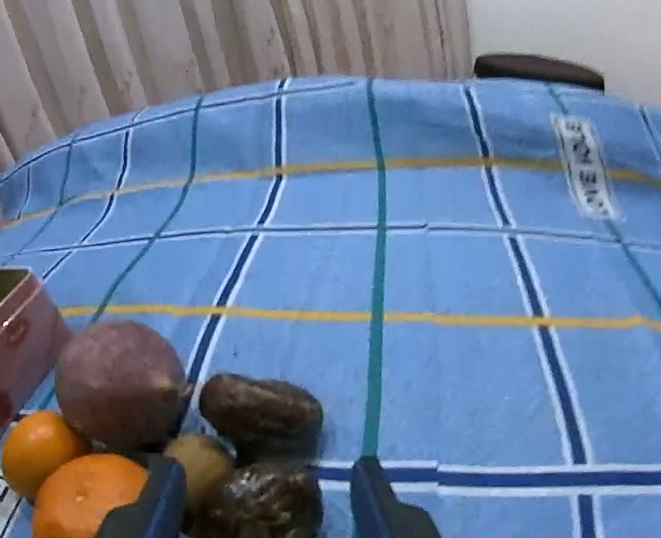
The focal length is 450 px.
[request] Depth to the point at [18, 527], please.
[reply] 5 in.
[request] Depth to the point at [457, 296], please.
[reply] 8 in.
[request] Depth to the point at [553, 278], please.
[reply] 8 in.
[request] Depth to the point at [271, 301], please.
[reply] 9 in.
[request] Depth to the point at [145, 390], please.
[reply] 5 in.
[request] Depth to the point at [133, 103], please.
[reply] 43 in.
